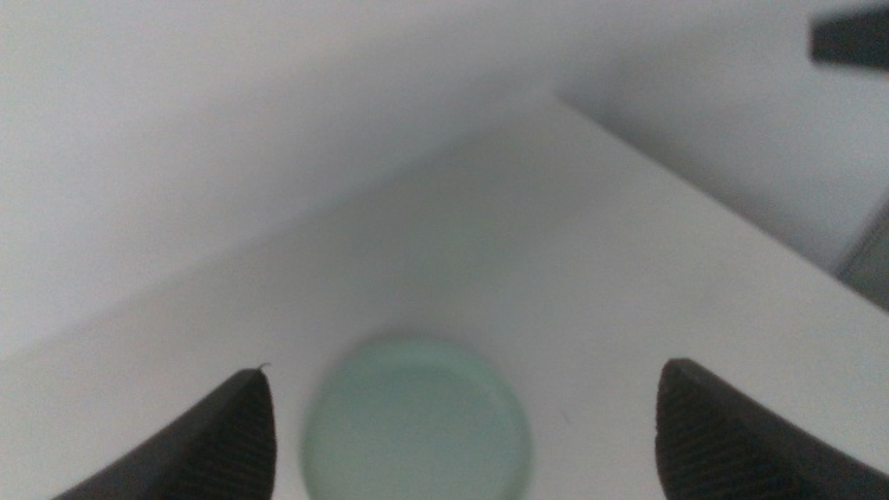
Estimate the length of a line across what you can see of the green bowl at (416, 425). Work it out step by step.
True size ≈ 19.1 cm
Edge pixels: (307, 418), (525, 418)
Size in the image = 525 − 307 = 218 px
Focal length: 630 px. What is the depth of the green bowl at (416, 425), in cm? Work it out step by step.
Distance = focal length × true size ÷ size in the image = 630 × 19.1 ÷ 218 = 55.2 cm
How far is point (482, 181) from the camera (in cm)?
78.6
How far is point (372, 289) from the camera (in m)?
0.66
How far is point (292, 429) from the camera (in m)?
0.55
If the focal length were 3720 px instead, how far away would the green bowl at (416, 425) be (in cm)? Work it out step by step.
Distance = focal length × true size ÷ size in the image = 3720 × 19.1 ÷ 218 = 325.9 cm
